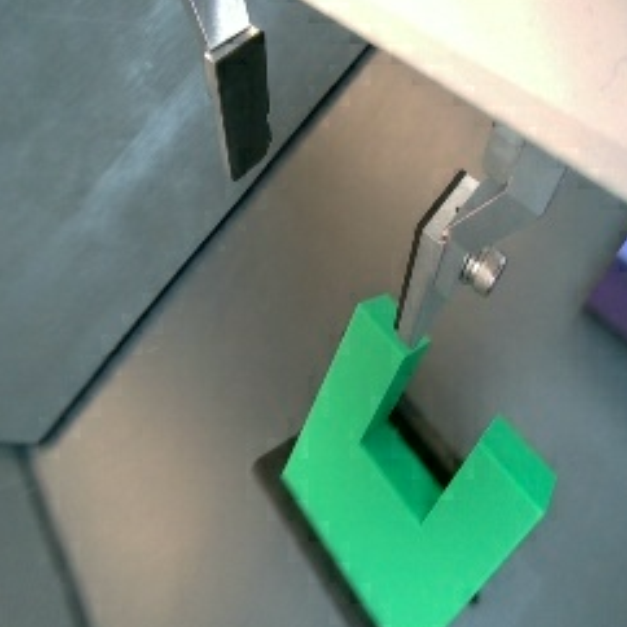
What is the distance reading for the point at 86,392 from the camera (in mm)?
328

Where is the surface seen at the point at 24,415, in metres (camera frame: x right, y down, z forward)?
(-0.228, 0.061, 0.309)

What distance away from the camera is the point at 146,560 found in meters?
0.278

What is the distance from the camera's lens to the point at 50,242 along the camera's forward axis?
303mm

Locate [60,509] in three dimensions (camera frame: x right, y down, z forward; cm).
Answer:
(-19.5, 11.3, 30.3)

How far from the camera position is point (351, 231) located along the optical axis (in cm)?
31.8

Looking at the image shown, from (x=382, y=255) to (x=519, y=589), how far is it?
0.591 feet

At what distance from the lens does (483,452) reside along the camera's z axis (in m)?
0.168

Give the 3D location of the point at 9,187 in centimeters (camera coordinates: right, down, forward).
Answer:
(-22.7, -7.0, 29.1)

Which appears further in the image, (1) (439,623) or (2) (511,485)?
(1) (439,623)

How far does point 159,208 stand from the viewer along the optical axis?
323mm

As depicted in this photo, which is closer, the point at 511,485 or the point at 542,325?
the point at 511,485

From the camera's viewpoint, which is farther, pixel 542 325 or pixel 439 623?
pixel 542 325

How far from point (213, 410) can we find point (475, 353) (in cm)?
18.7

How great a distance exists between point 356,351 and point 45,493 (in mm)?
274

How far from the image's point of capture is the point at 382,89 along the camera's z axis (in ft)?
1.153

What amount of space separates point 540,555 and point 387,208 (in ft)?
0.652

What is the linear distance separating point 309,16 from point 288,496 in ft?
0.953

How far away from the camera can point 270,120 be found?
1.123 feet

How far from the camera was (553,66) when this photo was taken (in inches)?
2.31

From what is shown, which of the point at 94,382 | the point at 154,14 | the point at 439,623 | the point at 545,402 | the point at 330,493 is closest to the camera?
the point at 439,623

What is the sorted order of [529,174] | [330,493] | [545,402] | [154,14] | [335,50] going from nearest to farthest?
[529,174], [330,493], [545,402], [154,14], [335,50]

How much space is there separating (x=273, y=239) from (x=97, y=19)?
18.1 centimetres
